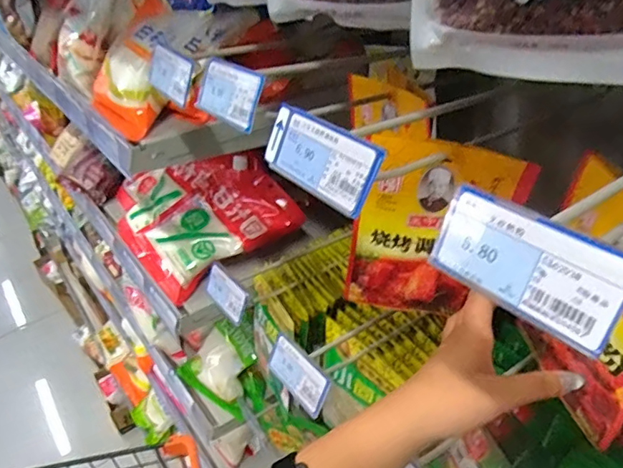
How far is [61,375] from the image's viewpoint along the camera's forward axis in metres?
1.988

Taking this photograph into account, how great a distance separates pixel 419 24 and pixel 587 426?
0.292 metres

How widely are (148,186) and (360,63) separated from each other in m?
0.479

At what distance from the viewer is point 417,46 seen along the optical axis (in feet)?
0.933

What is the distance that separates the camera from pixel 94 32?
0.652 m

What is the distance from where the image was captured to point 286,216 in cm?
75.0

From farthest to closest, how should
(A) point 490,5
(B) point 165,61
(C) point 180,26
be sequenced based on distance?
1. (C) point 180,26
2. (B) point 165,61
3. (A) point 490,5

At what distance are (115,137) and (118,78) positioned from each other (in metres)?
0.074

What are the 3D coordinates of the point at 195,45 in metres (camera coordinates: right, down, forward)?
(-0.134, -0.218, 0.575)

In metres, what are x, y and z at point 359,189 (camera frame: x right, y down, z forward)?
(0.026, -0.024, 0.276)

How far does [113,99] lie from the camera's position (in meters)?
0.587

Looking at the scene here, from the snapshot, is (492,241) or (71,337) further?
(71,337)

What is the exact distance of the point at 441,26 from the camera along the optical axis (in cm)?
26.9

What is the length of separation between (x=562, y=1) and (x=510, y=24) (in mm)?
25

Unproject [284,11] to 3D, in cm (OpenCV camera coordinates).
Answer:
(-2.0, -16.8, 37.5)

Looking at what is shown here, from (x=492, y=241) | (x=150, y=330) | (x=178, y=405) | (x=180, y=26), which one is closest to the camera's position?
(x=492, y=241)

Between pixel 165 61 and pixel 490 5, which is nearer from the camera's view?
pixel 490 5

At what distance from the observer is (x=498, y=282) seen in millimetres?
220

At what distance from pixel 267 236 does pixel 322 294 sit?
0.469 ft

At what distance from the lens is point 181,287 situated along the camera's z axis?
0.711 meters

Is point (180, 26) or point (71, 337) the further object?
point (71, 337)

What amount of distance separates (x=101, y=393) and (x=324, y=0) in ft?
5.619

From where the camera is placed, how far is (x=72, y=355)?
2.003 meters
